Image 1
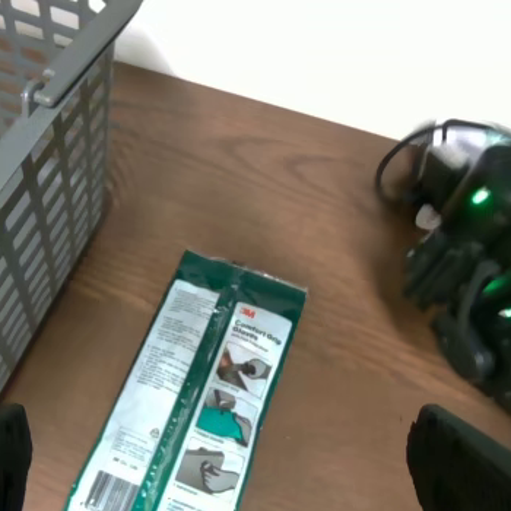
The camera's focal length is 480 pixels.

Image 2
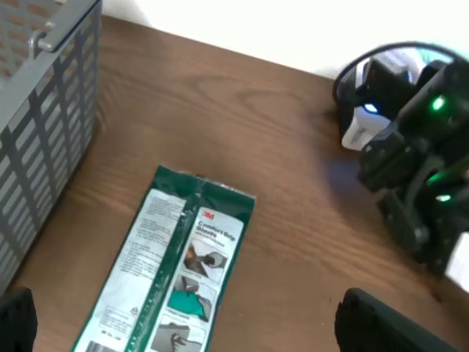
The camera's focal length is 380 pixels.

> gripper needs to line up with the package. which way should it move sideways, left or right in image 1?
Left.
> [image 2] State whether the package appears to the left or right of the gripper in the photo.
Left.
